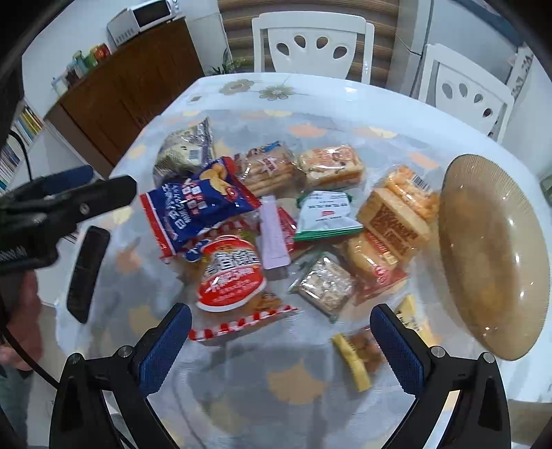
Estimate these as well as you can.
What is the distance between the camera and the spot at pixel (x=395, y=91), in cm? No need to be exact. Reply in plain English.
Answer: From the viewpoint of this photo, the spot at pixel (x=395, y=91) is 83 cm away.
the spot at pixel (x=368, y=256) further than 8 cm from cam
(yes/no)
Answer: Yes.
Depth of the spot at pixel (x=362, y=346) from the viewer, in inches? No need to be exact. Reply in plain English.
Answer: The z-distance from the camera to the spot at pixel (x=362, y=346) is 7 in.
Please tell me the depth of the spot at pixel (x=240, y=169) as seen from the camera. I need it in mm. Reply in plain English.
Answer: The z-distance from the camera to the spot at pixel (x=240, y=169) is 228 mm.
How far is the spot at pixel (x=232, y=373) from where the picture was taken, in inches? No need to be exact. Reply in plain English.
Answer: Relative to the camera, the spot at pixel (x=232, y=373) sits at a depth of 7 in.
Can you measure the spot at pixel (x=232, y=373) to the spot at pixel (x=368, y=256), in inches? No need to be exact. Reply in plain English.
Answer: The straight-line distance between the spot at pixel (x=232, y=373) and the spot at pixel (x=368, y=256) is 7 in.
